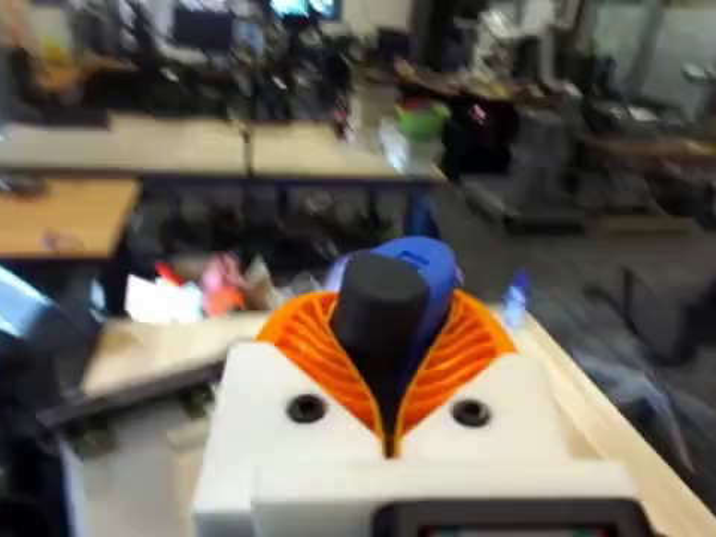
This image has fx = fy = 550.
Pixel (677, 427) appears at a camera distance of 201 centimeters.
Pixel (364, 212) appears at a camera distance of 304 centimeters.
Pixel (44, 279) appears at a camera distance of 140 centimeters.
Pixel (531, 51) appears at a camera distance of 413 centimeters.
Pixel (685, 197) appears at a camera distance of 412 centimeters.
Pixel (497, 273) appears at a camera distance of 314 centimeters.
